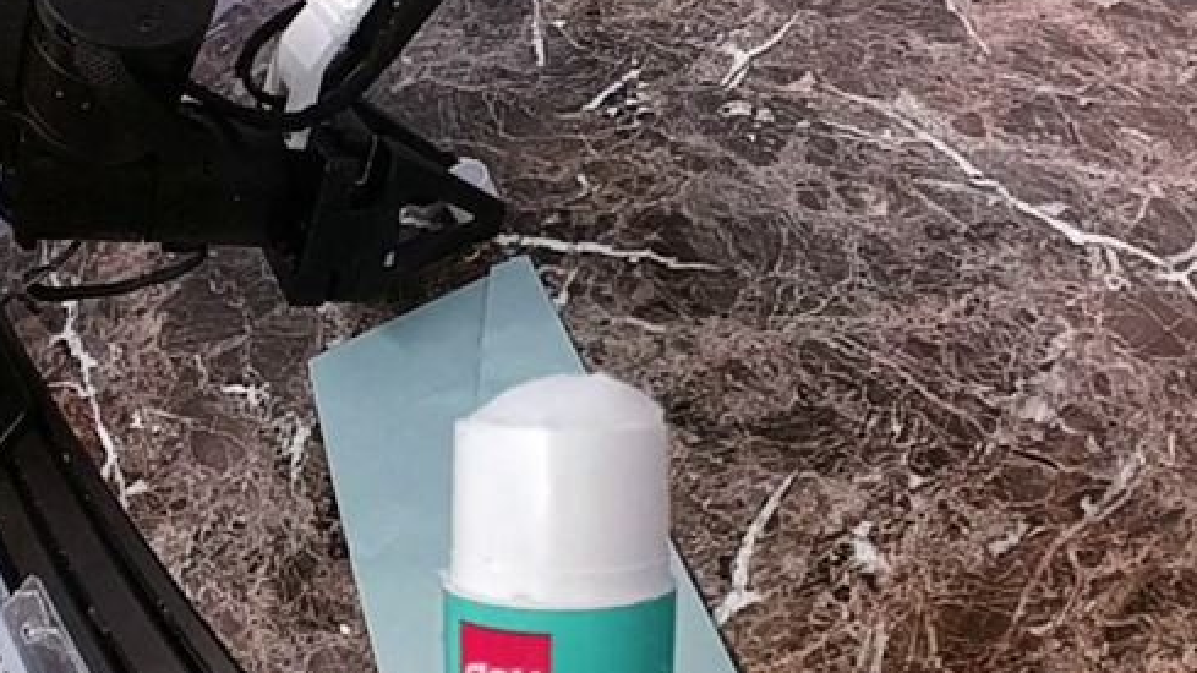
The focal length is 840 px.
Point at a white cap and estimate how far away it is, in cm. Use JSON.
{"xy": [561, 463], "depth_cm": 7.4}
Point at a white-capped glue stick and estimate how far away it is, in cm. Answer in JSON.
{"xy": [561, 576], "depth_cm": 7.2}
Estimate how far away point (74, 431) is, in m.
0.398
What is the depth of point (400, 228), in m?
0.336
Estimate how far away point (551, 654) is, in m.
0.070
